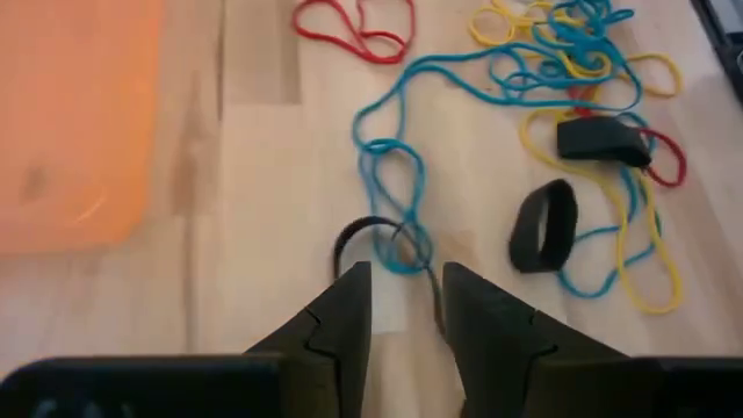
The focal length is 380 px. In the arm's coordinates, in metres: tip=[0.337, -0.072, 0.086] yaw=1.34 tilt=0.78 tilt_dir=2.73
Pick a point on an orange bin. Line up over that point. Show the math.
Orange bin: pixel (78, 44)
Where the gripper would land: (368, 316)
Offset right in the image ~ -0.159 m
Offset up in the image ~ 0.136 m
Image right, in the arm's axes = (cos(yaw), sin(yaw)) = (cos(1.34), sin(1.34)) = (0.229, 0.973)
Image up, in the arm's axes = (-sin(yaw), cos(yaw)) = (-0.973, 0.229)
Move = offset right * image right + offset up * image up = -0.159 * (0.229, 0.973) + 0.136 * (-0.973, 0.229) = (-0.169, -0.124) m
Target = tip + move = (0.337, -0.072) + (-0.169, -0.124) = (0.168, -0.196) m
Length of the move = sqrt((-0.169)**2 + (-0.124)**2) = 0.210 m
Already lined up (within 0.02 m)? 0.210 >= 0.02, so no
